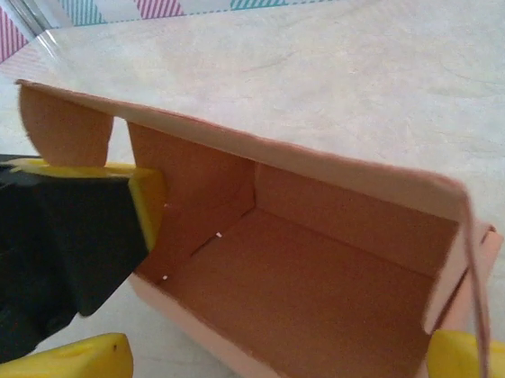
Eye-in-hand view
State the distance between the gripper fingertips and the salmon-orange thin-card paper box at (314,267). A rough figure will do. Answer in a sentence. The Euclidean distance from the gripper fingertips to the salmon-orange thin-card paper box is 12 centimeters.
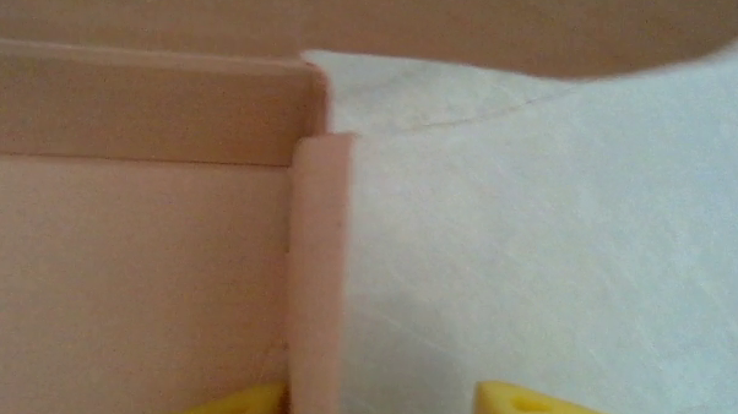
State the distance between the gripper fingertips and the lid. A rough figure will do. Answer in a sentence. The Euclidean distance from the gripper fingertips to the lid is 10 centimeters.
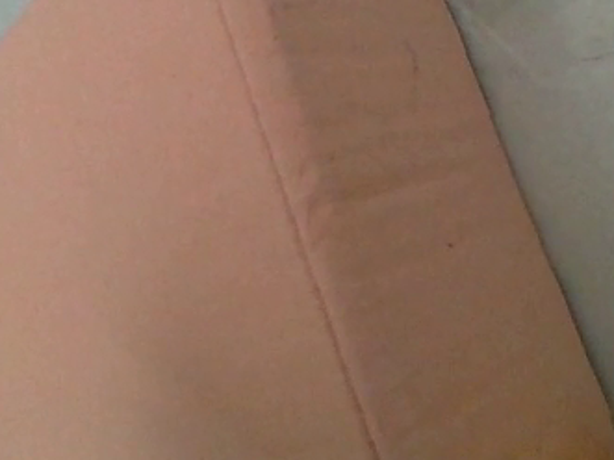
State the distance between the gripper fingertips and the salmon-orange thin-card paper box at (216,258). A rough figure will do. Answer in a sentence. The Euclidean distance from the gripper fingertips to the salmon-orange thin-card paper box is 3 centimeters.
